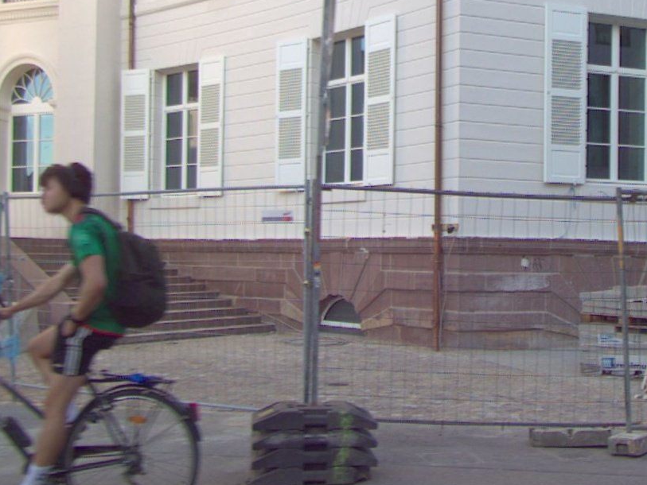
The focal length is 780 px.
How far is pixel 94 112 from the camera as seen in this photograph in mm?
17409

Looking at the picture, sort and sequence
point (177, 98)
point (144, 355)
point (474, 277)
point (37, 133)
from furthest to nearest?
point (37, 133), point (177, 98), point (474, 277), point (144, 355)

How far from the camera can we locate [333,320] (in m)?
14.4

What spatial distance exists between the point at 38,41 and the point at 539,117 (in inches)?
455

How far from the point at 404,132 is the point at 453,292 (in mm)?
2675

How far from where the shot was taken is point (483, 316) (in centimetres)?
1193

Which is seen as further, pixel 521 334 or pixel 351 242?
pixel 351 242

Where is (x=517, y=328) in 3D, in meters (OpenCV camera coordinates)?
(3.08, 1.32, 12.13)

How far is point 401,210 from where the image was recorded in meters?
12.7

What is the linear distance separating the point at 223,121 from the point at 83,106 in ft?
11.0

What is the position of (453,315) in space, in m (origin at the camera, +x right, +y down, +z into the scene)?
(2.00, 1.07, 11.85)

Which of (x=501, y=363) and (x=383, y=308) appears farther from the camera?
(x=383, y=308)

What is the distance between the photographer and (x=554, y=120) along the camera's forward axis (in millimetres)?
12148

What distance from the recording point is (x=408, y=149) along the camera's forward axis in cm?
1263

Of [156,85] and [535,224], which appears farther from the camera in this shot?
[156,85]

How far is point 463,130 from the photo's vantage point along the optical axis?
11.9m

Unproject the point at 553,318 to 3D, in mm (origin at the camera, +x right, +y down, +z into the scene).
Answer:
(3681, 1162, 12203)

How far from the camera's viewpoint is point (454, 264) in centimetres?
1187

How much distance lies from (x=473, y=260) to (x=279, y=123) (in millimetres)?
4897

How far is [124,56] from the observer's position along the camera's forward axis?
1778 cm

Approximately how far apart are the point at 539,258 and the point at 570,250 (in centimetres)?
55

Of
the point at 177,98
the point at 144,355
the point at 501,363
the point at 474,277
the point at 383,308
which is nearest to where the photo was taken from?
the point at 144,355

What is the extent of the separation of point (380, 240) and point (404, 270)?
28.1 inches
